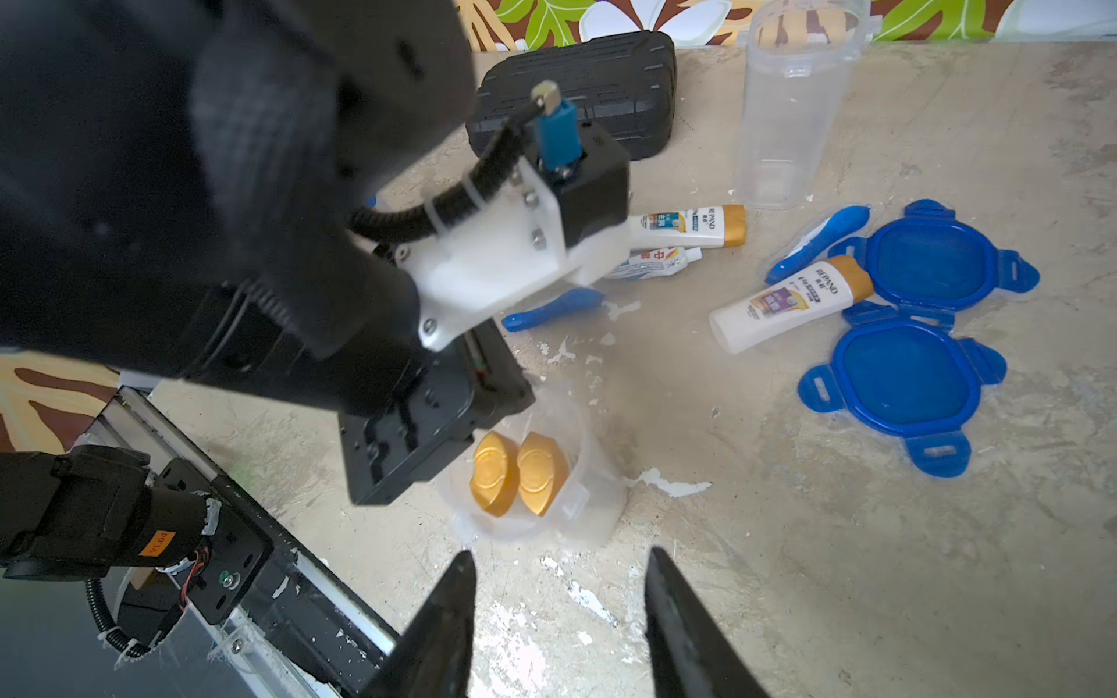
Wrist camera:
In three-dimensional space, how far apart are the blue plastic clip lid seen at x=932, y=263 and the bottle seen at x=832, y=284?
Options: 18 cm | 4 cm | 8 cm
8 cm
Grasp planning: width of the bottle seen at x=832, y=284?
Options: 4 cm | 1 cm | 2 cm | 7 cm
4 cm
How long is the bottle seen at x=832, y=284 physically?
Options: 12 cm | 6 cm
12 cm
